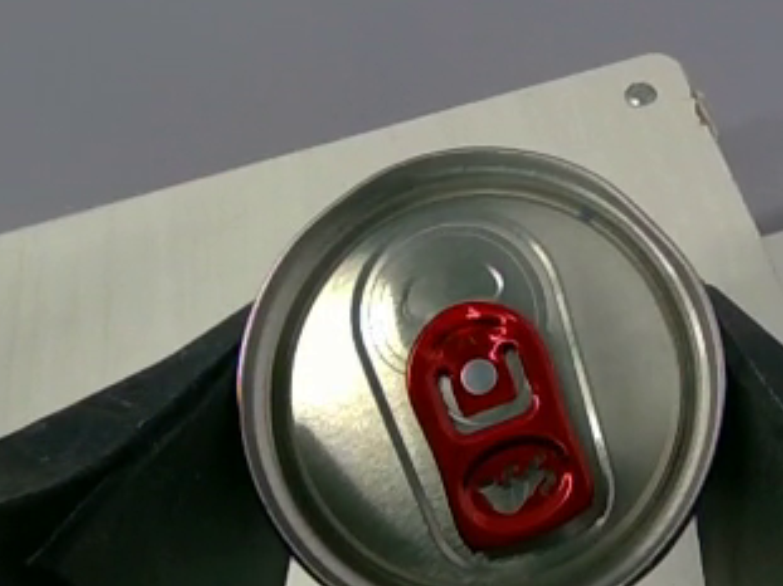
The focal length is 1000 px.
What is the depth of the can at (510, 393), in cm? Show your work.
True size ≈ 5.2 cm
Edges: (240, 393), (721, 393)
Apparent size = 721 − 240 = 481 px
Depth = focal length × true size ÷ apparent size = 1000 × 5.2 ÷ 481 = 10.8 cm
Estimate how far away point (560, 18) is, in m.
0.543
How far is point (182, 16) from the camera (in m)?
0.484
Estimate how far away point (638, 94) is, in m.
0.378
